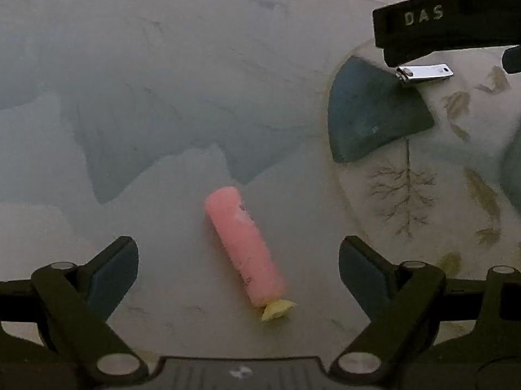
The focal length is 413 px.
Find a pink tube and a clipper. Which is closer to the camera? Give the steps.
Pink tube: pixel (240, 246), depth: about 16.8 cm
Clipper: pixel (425, 72), depth: about 25.9 cm
Depths: 16.8 < 25.9
Answer: pink tube
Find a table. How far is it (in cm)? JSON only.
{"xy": [133, 86], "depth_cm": 22.7}
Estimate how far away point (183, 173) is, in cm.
19.7
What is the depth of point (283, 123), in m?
0.223
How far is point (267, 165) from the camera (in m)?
0.206
